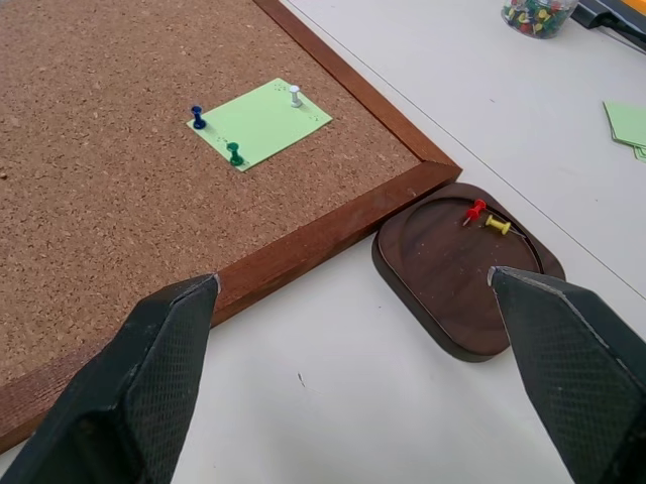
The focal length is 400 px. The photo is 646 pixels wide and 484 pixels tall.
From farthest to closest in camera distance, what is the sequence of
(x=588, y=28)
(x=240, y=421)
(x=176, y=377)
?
(x=588, y=28) > (x=240, y=421) > (x=176, y=377)

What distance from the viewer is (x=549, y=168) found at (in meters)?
0.281

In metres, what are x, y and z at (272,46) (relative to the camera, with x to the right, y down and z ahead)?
(-0.034, -0.142, 0.287)

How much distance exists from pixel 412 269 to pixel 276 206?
79mm

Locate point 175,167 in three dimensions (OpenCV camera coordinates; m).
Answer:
(-0.079, -0.040, 0.217)

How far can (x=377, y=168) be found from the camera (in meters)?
0.239

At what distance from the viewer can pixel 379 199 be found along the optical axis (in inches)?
8.84

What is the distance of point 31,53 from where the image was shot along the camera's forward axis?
246mm

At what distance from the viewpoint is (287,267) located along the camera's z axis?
195mm

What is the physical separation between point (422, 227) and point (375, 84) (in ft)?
0.451

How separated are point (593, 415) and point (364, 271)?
5.69 inches

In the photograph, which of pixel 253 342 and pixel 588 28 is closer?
pixel 253 342

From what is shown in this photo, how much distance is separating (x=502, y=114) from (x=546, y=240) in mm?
116

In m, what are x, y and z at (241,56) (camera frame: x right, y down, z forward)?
(-0.054, -0.129, 0.275)

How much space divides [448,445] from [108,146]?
0.744ft

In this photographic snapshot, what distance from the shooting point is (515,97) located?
0.320 m

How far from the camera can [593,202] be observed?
26.9cm

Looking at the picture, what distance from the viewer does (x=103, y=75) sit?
245mm

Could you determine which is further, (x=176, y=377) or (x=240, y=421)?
(x=240, y=421)

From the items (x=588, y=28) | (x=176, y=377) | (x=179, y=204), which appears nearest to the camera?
(x=176, y=377)

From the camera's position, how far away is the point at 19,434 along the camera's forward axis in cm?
14.4

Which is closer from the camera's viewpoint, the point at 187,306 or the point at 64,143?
the point at 187,306

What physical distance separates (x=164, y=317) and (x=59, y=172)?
0.579 feet
